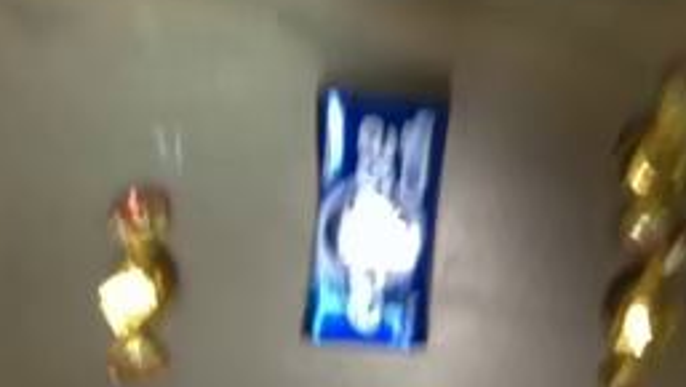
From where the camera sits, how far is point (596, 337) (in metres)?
0.282

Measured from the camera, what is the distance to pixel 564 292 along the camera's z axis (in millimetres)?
280

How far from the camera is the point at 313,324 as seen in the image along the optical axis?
0.264m

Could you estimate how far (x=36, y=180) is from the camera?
11.32 inches

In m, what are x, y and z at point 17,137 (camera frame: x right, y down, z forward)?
(-0.100, -0.018, 0.285)

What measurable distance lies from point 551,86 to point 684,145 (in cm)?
4.5

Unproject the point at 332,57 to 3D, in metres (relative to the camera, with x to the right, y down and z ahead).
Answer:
(-0.003, -0.042, 0.271)

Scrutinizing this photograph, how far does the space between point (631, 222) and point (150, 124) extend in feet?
0.505

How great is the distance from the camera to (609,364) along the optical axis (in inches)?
11.09

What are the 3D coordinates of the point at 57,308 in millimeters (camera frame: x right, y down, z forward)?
(-91, 37, 295)

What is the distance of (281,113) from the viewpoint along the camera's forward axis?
276 mm

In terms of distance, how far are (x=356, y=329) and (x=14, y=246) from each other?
11.4 cm

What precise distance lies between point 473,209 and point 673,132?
0.218 feet

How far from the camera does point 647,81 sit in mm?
263

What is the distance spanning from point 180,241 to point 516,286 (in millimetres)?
109

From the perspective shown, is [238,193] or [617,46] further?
[238,193]

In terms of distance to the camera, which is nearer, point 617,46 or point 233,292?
point 617,46

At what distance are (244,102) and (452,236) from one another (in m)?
0.078

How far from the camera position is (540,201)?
274 millimetres

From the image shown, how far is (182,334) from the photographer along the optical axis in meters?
0.293
